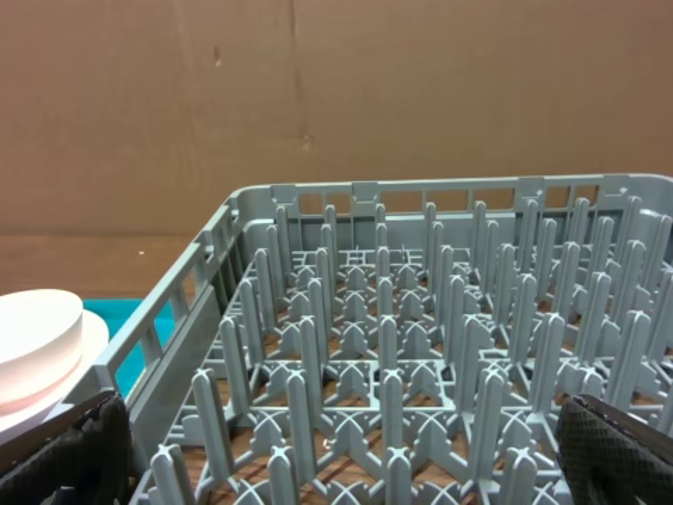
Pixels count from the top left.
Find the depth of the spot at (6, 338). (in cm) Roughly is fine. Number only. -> 37
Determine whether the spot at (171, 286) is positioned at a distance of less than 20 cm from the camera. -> No.
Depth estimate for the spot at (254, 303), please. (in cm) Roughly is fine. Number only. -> 38
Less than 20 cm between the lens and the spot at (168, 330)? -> No.
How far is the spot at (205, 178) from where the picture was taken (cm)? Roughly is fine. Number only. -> 63
